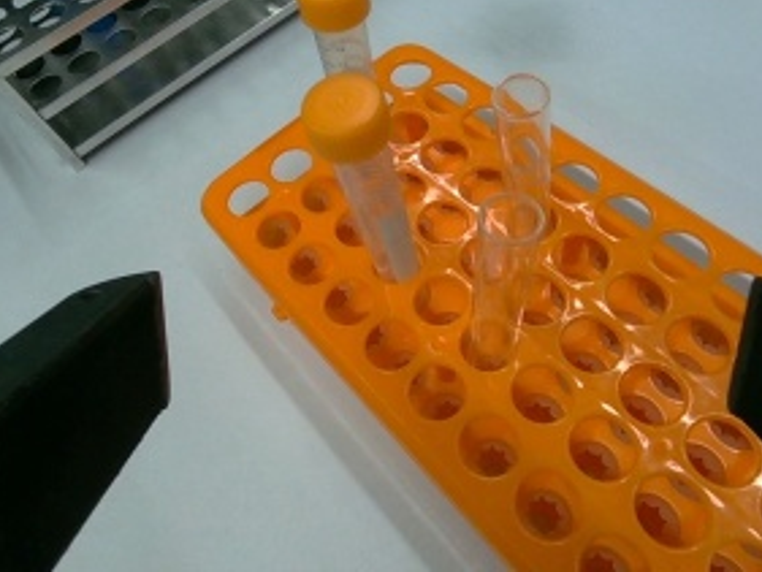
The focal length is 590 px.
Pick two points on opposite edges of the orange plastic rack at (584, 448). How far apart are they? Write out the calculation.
True size ~ 12.3 cm
Edges: (434, 478), (709, 224)
Size in pixels = sqrt((709 - 434)**2 + (478 - 224)**2) = 374 px
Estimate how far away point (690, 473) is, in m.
0.16
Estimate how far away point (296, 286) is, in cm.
21.2
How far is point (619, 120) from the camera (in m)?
0.29
